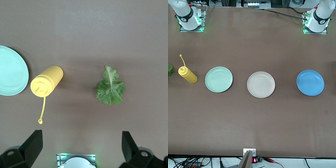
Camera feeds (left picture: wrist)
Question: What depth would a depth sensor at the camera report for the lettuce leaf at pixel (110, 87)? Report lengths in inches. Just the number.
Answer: 21.0

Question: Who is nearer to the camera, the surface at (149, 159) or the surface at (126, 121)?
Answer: surface at (149, 159)

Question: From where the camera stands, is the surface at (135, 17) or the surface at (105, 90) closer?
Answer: surface at (135, 17)

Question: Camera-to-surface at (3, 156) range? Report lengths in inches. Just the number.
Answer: 4.2

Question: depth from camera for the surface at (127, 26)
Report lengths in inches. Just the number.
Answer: 18.6

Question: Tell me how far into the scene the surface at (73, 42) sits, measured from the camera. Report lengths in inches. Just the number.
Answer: 19.9

